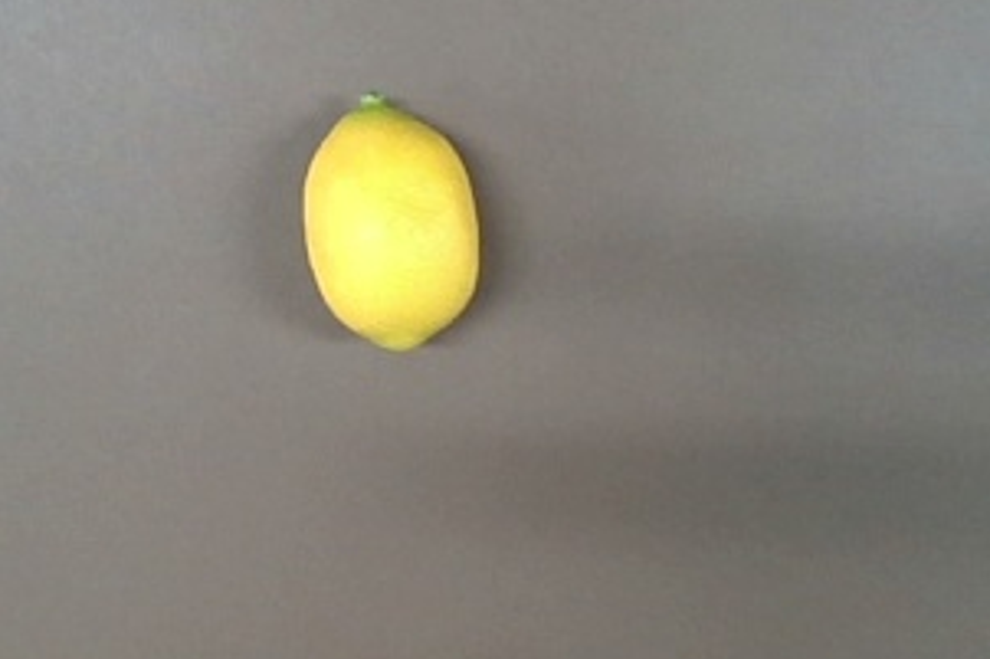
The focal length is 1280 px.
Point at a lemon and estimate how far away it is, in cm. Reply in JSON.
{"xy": [385, 191], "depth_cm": 44.5}
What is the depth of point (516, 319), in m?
0.500
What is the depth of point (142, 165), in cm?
49.2
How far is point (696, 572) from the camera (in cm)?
51.4
